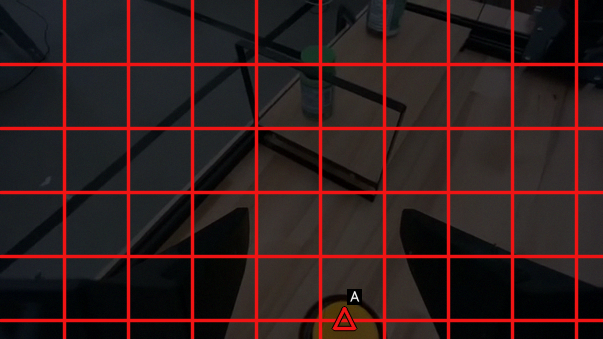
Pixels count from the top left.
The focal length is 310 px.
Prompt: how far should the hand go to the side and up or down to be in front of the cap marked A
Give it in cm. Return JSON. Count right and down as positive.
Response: {"right_cm": 1.9, "down_cm": 11.9}

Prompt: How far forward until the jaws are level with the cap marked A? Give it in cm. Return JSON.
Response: {"answer_cm": 7.4}

